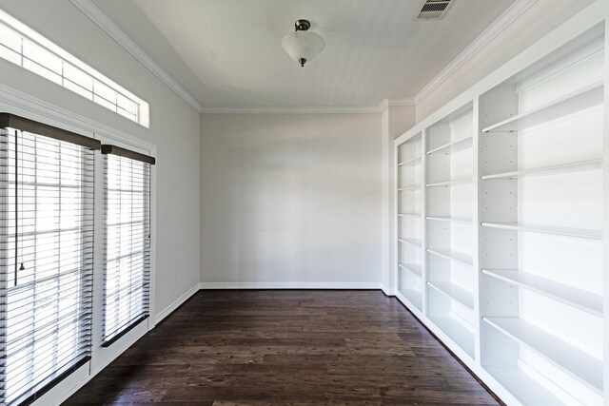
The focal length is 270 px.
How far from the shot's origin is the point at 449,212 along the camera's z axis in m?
2.97

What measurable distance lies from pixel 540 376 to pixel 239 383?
2112 millimetres

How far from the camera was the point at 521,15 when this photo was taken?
2.03 meters

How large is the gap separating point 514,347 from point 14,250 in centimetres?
329

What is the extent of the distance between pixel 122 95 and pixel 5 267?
5.71 feet

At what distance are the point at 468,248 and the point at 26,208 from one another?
11.1ft

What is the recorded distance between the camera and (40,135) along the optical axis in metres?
1.65

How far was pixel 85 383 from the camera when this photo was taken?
203 cm

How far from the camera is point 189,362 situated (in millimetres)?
2322

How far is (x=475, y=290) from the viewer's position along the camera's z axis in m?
2.08

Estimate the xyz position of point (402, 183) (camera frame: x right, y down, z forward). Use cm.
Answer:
(136, -28, 380)

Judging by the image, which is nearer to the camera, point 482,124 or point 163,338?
point 482,124

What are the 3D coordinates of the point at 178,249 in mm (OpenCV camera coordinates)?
(-1613, 596, 3514)

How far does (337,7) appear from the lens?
80.6 inches

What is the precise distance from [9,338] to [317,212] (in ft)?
10.8

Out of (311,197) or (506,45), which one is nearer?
(506,45)

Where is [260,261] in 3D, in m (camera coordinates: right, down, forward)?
(-0.68, 0.90, 4.21)

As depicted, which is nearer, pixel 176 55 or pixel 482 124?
pixel 482 124

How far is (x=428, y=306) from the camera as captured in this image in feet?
9.68

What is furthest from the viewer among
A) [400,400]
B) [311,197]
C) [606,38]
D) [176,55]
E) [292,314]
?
[311,197]

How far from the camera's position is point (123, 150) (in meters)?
2.38

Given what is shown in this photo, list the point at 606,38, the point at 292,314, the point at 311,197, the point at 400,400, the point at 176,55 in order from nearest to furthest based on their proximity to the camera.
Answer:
the point at 606,38 < the point at 400,400 < the point at 176,55 < the point at 292,314 < the point at 311,197

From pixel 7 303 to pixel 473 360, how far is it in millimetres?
3085
